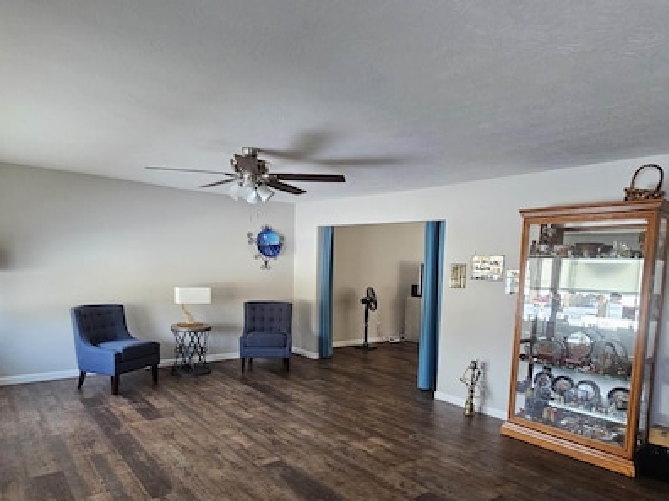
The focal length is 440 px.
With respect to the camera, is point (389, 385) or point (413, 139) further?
point (389, 385)

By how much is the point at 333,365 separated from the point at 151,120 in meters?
4.48

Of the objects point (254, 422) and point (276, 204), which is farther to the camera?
point (276, 204)

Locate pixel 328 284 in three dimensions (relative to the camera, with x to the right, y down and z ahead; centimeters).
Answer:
(-8, 60, 721)

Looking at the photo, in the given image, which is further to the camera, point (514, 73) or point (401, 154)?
point (401, 154)

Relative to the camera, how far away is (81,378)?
5.27 metres

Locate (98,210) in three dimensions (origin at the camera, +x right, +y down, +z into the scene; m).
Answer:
(-3.02, -0.47, 5.98)

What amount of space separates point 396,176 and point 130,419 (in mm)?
3687

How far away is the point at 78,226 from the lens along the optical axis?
230 inches

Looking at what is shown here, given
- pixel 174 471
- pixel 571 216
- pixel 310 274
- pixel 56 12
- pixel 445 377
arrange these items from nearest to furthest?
1. pixel 56 12
2. pixel 174 471
3. pixel 571 216
4. pixel 445 377
5. pixel 310 274

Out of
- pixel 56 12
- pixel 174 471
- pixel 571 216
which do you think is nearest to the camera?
pixel 56 12

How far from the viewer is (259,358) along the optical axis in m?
6.79

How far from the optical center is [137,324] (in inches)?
246

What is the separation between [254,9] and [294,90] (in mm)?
794

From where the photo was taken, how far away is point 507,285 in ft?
14.8

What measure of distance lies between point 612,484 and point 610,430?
1.94ft

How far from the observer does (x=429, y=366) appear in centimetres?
539

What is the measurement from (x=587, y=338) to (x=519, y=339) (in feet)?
1.90

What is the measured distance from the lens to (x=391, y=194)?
607 cm

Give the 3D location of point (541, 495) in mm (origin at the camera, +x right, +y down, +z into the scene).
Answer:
(1463, 1732, 2844)

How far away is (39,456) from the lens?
3.38 metres

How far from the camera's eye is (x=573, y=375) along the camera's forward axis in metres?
3.92

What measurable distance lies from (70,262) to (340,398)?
3.81m
